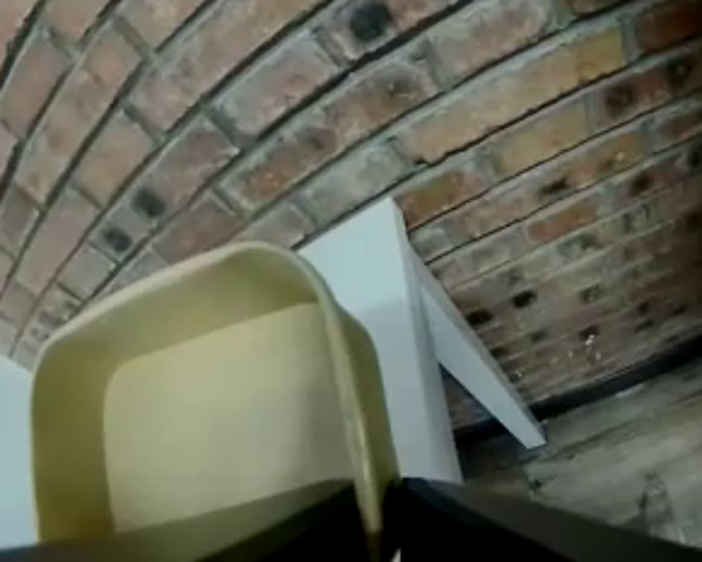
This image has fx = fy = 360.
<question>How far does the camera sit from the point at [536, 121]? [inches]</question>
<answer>About 12 in</answer>
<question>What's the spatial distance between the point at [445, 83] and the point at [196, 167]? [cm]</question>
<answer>About 25 cm</answer>
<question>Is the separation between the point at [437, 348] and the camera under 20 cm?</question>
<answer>No</answer>
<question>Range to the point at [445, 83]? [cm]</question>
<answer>About 30 cm</answer>
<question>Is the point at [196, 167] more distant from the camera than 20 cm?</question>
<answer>Yes</answer>
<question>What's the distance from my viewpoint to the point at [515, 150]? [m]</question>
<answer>About 0.34 m</answer>
